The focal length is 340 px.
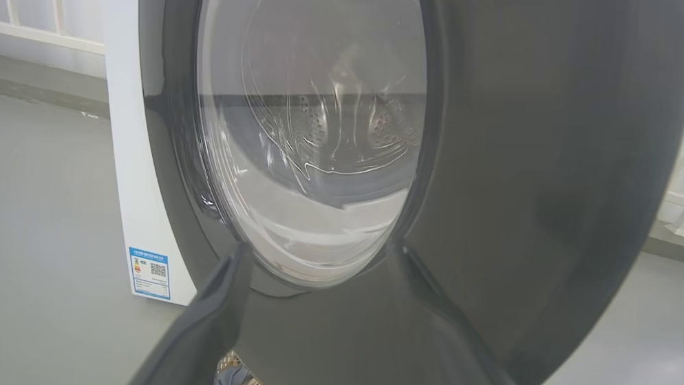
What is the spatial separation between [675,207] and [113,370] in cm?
208.2

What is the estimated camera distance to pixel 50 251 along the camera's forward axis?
2.220 ft

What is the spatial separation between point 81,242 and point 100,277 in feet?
0.43

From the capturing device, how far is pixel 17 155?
0.95m

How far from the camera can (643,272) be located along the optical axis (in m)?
1.24

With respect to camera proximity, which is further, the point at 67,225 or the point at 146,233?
the point at 67,225

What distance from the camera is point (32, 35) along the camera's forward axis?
126.6 cm

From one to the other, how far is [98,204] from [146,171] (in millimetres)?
508

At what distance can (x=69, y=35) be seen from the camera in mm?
1281

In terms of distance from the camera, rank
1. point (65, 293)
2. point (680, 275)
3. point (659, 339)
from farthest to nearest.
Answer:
point (680, 275) → point (659, 339) → point (65, 293)

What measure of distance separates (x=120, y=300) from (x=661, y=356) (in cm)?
131.2

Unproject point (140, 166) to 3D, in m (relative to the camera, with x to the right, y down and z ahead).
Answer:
(-0.295, -0.038, 0.483)

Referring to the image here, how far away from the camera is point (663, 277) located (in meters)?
1.25

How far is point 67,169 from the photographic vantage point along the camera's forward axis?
956 mm

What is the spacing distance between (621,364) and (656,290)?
545mm

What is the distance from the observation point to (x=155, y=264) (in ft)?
1.86

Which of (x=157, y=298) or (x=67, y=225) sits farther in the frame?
(x=67, y=225)

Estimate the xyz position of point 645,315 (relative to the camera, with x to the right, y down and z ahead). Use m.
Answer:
(0.923, 0.374, 1.000)

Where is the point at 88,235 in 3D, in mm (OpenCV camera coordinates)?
(-588, 98, 743)

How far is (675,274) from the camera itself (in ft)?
4.26

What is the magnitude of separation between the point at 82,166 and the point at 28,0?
0.79 meters

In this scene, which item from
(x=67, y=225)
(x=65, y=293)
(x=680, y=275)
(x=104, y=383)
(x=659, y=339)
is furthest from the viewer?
(x=680, y=275)
